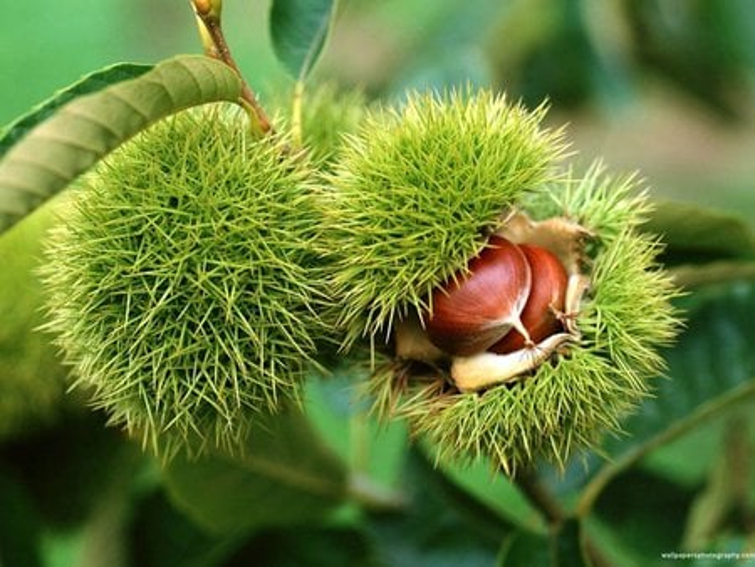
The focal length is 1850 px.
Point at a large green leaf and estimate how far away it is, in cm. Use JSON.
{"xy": [260, 480], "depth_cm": 51.0}
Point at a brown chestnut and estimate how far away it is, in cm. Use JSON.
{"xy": [480, 301], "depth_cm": 40.7}
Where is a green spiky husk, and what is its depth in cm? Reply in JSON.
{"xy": [190, 280], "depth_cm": 39.4}
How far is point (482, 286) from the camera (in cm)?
40.8
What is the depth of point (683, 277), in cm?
47.4
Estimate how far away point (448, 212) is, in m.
0.402
